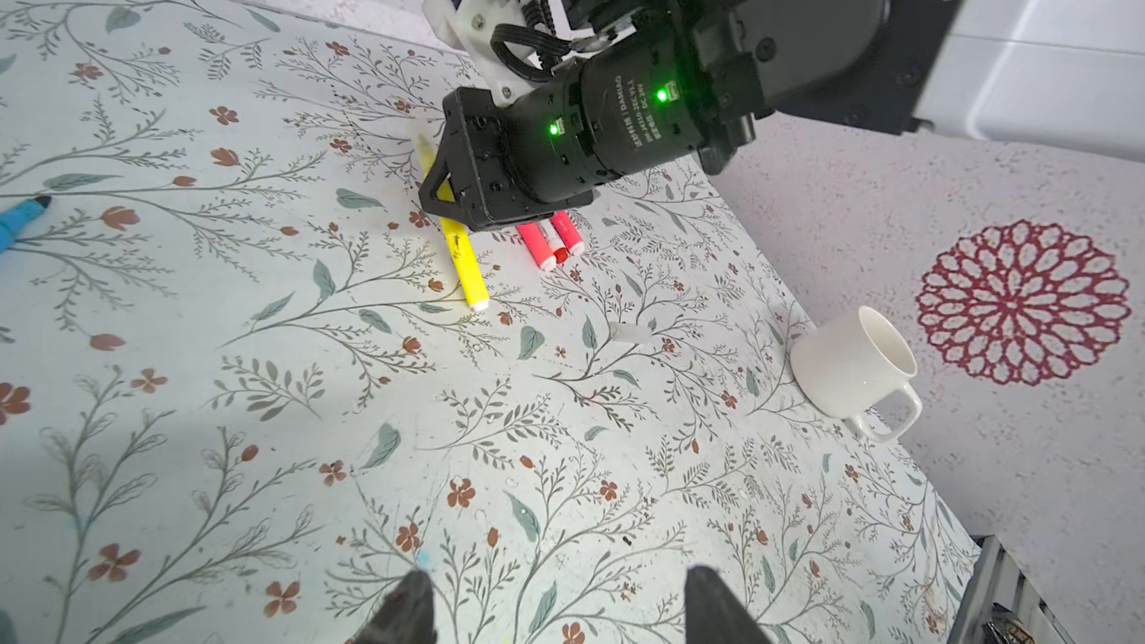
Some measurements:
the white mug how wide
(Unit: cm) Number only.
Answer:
10.9
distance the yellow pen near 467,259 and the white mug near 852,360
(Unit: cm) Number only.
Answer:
39.4
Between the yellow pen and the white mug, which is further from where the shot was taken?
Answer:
white mug
